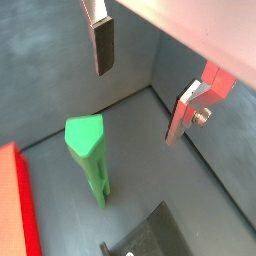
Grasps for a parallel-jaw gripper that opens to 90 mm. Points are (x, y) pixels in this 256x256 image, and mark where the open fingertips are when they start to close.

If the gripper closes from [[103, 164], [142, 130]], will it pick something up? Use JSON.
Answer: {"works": false, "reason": "finger_hits_object"}

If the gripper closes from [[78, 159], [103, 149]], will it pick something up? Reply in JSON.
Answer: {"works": false, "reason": "too_narrow"}

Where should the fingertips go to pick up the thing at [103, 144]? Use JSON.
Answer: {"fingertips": [[63, 167], [116, 142]]}

